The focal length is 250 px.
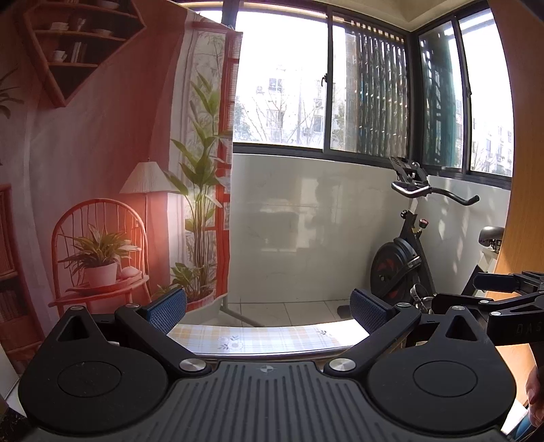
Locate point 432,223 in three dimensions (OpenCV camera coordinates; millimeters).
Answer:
(1068, -39, 1395)

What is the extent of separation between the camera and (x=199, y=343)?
1.893ft

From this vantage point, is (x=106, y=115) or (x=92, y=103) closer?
(x=92, y=103)

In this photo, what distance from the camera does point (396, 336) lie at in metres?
0.071

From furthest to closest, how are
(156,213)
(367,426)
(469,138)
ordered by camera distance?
1. (469,138)
2. (156,213)
3. (367,426)

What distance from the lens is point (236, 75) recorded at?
1154 mm

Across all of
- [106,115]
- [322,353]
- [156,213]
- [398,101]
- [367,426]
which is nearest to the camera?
[367,426]

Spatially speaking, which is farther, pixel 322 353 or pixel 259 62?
pixel 259 62

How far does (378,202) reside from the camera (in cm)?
163.7

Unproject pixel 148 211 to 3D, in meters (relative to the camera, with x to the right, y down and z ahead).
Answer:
(-0.473, -0.073, 0.939)

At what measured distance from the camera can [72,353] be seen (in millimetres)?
52

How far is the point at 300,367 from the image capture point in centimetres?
6.0

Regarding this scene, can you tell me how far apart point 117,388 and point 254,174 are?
4.891ft

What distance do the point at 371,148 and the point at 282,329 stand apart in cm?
155.3

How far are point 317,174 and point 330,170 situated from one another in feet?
0.304

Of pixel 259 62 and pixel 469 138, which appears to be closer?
pixel 469 138

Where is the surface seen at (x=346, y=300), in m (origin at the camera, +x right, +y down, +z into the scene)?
(0.583, 0.520, 1.766)

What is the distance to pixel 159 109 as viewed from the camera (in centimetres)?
86.6

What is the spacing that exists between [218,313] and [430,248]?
137.2cm

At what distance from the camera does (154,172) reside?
92.3cm

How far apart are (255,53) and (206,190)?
3.441ft

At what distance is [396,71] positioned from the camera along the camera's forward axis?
1571 mm

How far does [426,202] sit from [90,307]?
1929 mm
